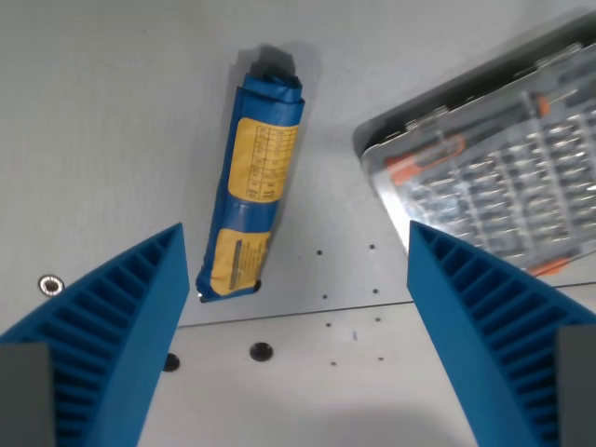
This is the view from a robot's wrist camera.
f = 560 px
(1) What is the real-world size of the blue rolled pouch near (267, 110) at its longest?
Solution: 146 mm
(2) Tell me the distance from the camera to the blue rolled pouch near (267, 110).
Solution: 310 mm
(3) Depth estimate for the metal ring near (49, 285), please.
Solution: 395 mm
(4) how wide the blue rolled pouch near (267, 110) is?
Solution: 37 mm
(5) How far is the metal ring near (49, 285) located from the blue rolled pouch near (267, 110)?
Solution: 206 mm
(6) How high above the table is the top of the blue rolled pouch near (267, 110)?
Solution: 32 mm
